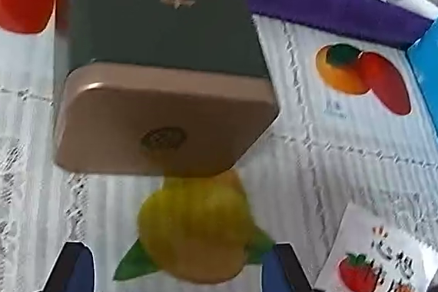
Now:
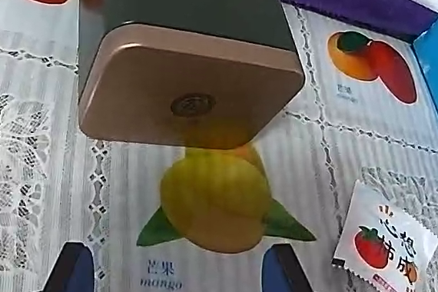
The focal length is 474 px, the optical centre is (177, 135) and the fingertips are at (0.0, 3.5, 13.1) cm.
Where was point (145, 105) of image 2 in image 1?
[117, 139]
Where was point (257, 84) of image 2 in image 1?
[228, 115]
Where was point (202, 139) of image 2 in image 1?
[179, 169]
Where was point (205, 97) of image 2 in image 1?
[176, 131]
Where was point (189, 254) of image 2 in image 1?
[167, 287]
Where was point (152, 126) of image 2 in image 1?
[127, 158]
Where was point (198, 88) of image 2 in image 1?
[168, 122]
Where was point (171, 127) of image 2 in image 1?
[147, 158]
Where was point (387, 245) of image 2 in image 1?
[376, 269]
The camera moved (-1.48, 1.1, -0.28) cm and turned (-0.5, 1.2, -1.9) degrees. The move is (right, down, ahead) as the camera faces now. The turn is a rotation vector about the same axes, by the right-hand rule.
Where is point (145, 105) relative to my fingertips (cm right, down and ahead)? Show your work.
In image 1: (117, 139)
Lens distortion: small
Without the rotation = (117, 139) rotated by (0.5, -1.2, 1.9) degrees = (107, 133)
Disparity in x = 107 - 145 = -38 px
Pixels from centre = 107 - 177 = -70 px
Depth = (focal length · move right - pixels from centre · move ahead) / disparity = (474 · (-1.48) - (-70) · (-0.28)) / (-38) = (-701.52 - 19.6) / (-38) = -721.12 / (-38) = 19.0 cm
Right of the camera = (x - centre x) · depth / focal length = (145 - 177) · 19.0 / 474 = -1.3 cm
Down from the camera = (y - centre y) · depth / focal length = (105 - 135) · 19.0 / 474 = -1.2 cm
From the fingertips = (right, down, depth) - fingertips = (-1.3, -1.2, 19.0) - (0.0, 3.5, 13.1) = (-1.3, -4.7, 5.9) cm
Would the fingertips close on that exact spot? no
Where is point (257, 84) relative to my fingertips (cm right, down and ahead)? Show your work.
In image 1: (228, 115)
Lens distortion: small
Without the rotation = (228, 115) rotated by (0.5, -1.2, 1.9) degrees = (219, 112)
Disparity in x = 219 - 257 = -38 px
Pixels from centre = 219 - 177 = 42 px
Depth = (focal length · move right - pixels from centre · move ahead) / disparity = (474 · (-1.48) - 42 · (-0.28)) / (-38) = (-701.52 - (-11.76)) / (-38) = -689.76 / (-38) = 18.2 cm
Right of the camera = (x - centre x) · depth / focal length = (257 - 177) · 18.2 / 474 = 3.1 cm
Down from the camera = (y - centre y) · depth / focal length = (84 - 135) · 18.2 / 474 = -2.0 cm
From the fingertips = (right, down, depth) - fingertips = (3.1, -2.0, 18.2) - (0.0, 3.5, 13.1) = (3.1, -5.5, 5.1) cm
Would the fingertips close on that exact spot? no
